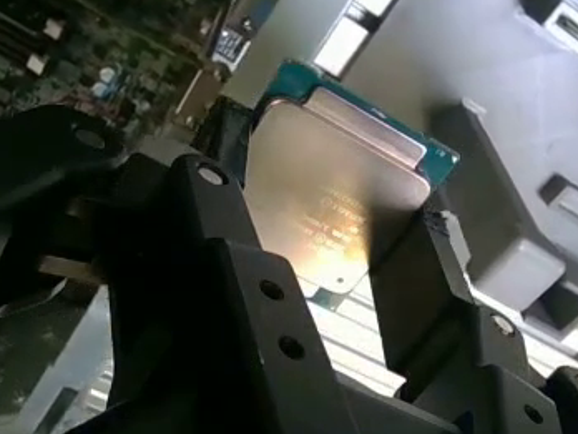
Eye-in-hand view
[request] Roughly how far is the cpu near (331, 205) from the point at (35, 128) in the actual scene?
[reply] 65 millimetres
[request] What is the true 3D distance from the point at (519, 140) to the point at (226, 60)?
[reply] 217 millimetres
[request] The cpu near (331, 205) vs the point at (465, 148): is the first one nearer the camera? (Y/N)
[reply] Y
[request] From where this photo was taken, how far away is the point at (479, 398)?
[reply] 96 millimetres
